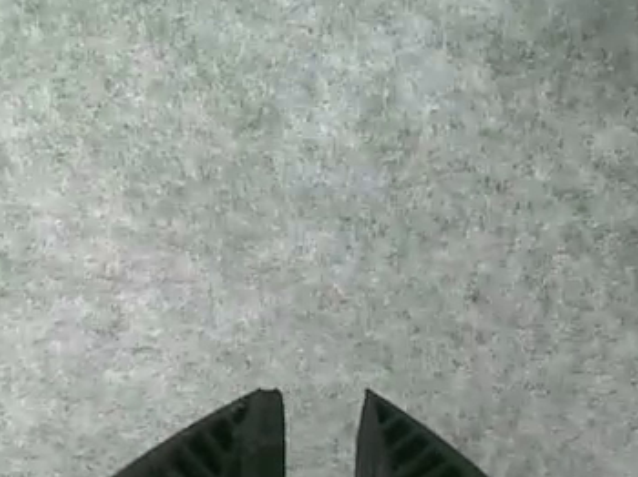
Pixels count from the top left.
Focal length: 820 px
<question>Is pixel (381, 186) nearer than 400 mm to the camera or not? Answer yes or no.</question>
<answer>yes</answer>
<question>Is the bare grey felt worktop at (190, 121) nearer than 510 mm to the camera or not? Answer yes or no.</question>
<answer>yes</answer>
<question>Is pixel (496, 330) nearer than 480 mm to the camera or not? Answer yes or no.</question>
<answer>yes</answer>
<question>Is pixel (396, 188) nearer than 330 mm to the camera or not? Answer yes or no.</question>
<answer>yes</answer>
<question>Is pixel (228, 248) nearer than 92 mm to the camera or not? Answer yes or no.</question>
<answer>no</answer>
